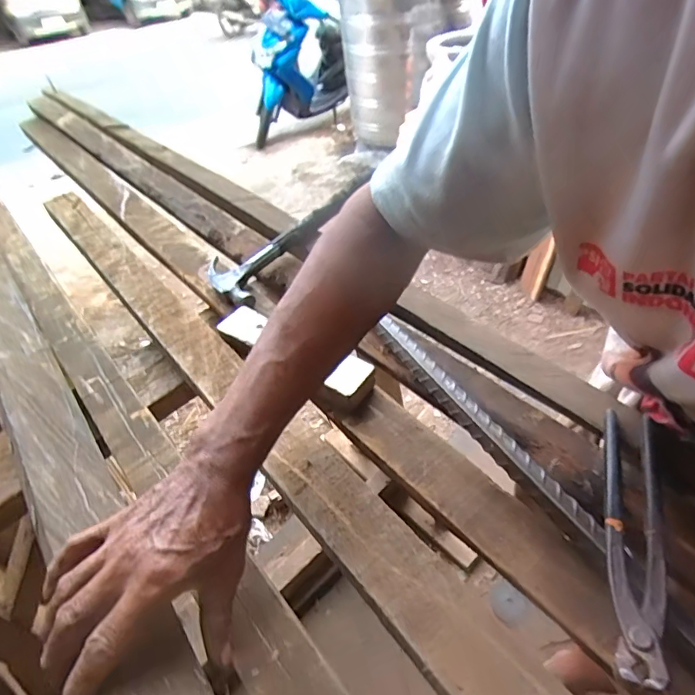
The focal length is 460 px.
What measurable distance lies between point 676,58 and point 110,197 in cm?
99.4

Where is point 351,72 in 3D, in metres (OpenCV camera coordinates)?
(0.021, -1.365, 2.297)

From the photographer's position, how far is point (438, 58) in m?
1.84

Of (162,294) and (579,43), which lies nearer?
(579,43)

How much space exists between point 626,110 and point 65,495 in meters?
0.47

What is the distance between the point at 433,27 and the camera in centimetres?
215.2

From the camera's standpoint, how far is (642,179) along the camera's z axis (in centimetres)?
22.4

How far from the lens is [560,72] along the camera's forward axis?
0.720 ft

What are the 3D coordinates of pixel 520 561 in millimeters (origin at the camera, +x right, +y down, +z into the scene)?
(137, 169, 367)

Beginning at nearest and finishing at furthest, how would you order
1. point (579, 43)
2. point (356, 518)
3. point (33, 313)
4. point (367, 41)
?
point (579, 43) → point (356, 518) → point (33, 313) → point (367, 41)

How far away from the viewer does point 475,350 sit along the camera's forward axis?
0.51 meters

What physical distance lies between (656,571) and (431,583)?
156 mm

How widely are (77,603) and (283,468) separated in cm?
18.0

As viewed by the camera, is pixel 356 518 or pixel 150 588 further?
pixel 356 518

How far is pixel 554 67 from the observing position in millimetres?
220

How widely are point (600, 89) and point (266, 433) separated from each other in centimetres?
29.4

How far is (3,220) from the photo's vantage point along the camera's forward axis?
82.3cm

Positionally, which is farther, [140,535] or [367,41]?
[367,41]

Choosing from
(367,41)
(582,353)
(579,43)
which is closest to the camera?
(579,43)

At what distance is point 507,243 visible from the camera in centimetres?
34.3

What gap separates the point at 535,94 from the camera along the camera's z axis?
0.23m

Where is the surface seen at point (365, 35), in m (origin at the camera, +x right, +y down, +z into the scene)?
(0.086, -1.490, 2.212)

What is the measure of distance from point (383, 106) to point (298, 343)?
2.19 metres
